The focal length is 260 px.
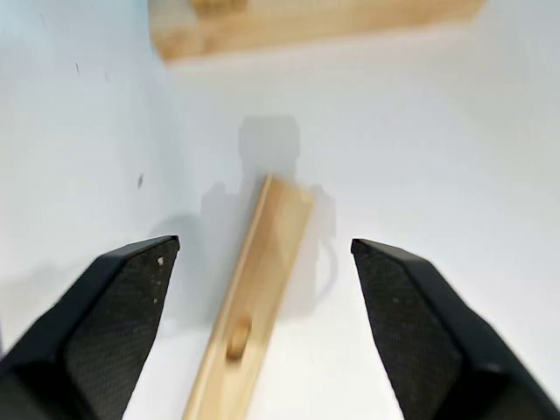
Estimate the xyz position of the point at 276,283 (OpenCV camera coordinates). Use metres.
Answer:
(0.000, 0.036, 0.165)

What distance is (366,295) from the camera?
94 millimetres

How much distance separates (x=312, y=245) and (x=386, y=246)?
89 millimetres

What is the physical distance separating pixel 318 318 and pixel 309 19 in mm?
197

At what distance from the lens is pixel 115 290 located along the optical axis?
6.4 cm

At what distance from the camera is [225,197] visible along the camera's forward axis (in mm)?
186

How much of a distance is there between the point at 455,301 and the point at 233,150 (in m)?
0.16

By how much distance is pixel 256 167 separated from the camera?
186mm

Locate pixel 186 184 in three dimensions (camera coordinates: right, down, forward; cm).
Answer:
(-6.4, -2.9, 18.9)

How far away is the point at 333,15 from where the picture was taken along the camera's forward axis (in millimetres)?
176

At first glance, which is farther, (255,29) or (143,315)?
(255,29)

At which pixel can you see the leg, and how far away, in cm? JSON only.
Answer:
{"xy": [255, 289], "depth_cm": 16.3}

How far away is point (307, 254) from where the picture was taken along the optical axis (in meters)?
0.18

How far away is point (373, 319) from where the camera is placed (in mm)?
88

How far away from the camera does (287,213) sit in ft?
0.56

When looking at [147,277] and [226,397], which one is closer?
[147,277]

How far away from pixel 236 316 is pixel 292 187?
0.09 m
